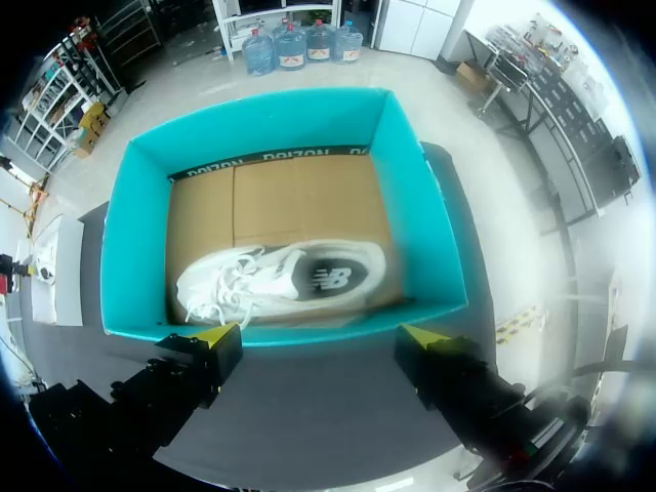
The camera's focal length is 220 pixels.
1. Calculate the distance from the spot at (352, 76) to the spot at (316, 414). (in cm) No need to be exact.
225 cm
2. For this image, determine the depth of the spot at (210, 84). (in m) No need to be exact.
1.50 m
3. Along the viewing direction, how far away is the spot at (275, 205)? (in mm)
342 mm
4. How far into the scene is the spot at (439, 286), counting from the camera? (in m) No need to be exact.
0.21 m
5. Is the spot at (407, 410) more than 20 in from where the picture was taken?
nope
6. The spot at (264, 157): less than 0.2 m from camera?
nope
